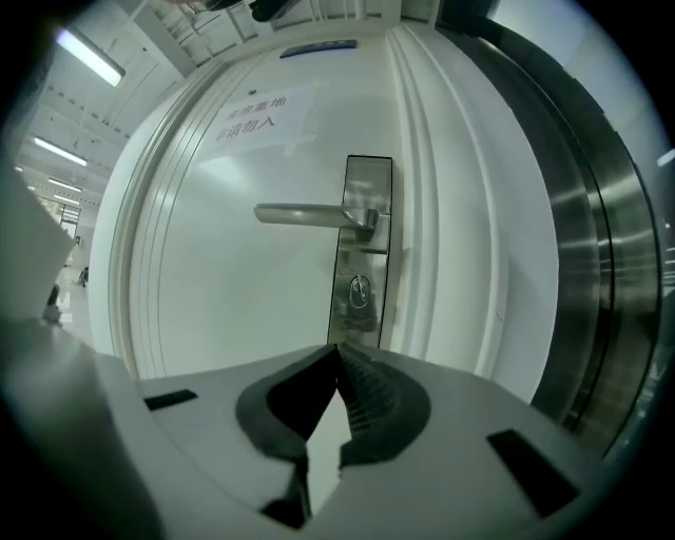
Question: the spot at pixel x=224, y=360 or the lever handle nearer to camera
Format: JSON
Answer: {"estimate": "lever handle"}

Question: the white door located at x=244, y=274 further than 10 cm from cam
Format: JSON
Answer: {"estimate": true}

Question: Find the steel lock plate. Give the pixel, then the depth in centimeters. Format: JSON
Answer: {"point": [363, 247], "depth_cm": 19.9}

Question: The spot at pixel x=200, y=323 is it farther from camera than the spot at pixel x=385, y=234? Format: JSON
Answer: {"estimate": true}

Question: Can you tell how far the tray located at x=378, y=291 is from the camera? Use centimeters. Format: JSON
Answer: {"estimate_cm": null}

